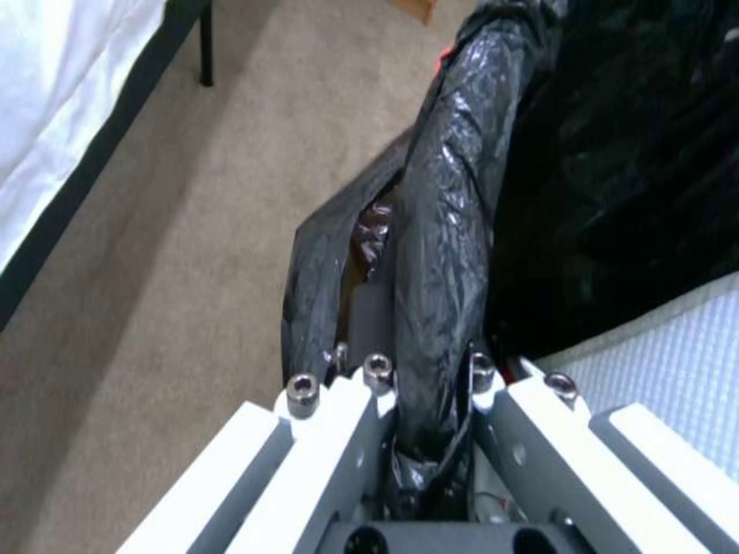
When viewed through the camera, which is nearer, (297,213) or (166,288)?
(166,288)

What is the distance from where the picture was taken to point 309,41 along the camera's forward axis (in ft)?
3.36

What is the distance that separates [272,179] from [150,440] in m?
0.43

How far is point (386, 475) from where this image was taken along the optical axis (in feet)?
0.31

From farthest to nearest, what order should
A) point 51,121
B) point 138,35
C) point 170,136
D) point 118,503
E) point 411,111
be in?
point 411,111, point 170,136, point 118,503, point 138,35, point 51,121

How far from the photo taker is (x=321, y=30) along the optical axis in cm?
106.3

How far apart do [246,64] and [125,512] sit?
0.74 m

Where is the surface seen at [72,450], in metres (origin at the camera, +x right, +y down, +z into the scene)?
(-0.399, 0.181, 0.504)

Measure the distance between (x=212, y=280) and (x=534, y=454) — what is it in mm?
667

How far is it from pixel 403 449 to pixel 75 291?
67.9 cm

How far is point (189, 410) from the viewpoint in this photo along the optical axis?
1.876 ft

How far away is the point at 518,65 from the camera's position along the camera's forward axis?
0.12 m

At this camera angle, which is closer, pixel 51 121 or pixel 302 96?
pixel 51 121

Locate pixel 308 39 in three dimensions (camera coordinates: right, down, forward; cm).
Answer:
(-16.3, -47.5, 102.5)

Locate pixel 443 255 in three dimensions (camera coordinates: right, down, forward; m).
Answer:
(0.020, -0.003, 0.100)

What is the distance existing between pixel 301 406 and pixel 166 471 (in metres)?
0.55

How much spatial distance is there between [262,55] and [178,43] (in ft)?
1.25

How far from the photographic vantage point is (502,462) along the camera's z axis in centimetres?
8.8

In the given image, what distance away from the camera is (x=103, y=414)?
533mm

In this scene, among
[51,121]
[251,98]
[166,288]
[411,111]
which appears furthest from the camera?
[411,111]

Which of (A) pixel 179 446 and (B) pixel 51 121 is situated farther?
(A) pixel 179 446

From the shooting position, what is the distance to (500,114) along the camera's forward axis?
0.11 m

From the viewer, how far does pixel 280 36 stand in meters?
0.99
